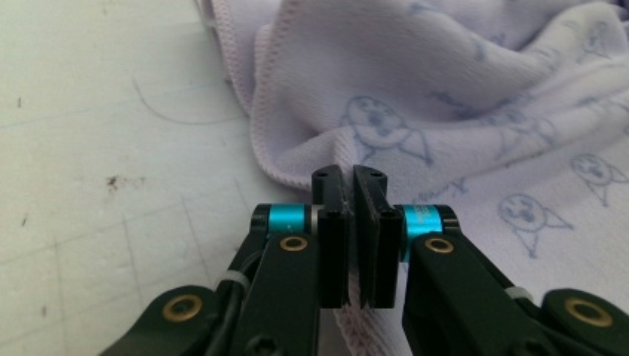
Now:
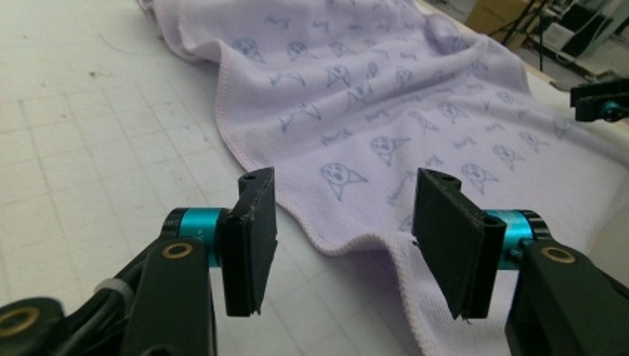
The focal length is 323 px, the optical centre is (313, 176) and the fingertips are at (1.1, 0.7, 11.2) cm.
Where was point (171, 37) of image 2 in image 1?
[243, 86]
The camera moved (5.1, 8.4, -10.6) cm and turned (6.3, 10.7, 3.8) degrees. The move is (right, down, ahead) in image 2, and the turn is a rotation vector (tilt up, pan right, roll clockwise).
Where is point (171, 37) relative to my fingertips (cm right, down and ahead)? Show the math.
Same point in image 1: (243, 86)
Lens distortion: small
Without the rotation = (243, 86) rotated by (-6.3, -10.7, -3.8) degrees = (174, 126)
Disparity in y = 126 - 37 = 89 px
Pixels from centre = 126 - 176 = -50 px
Depth = (focal length * move down - pixels from centre * move ahead) / disparity = (323 * 8.4 - (-50) * (-10.6)) / 89 = (2713.2 - 530) / 89 = 2183.2 / 89 = 24.5 cm
Right of the camera: about -10.9 cm
Down from the camera: about -10.7 cm
From the fingertips = (right, down, depth) - fingertips = (-10.9, -10.7, 24.5) - (1.1, 0.7, 11.2) = (-12.0, -11.4, 13.3) cm
Would the fingertips close on that exact spot? no
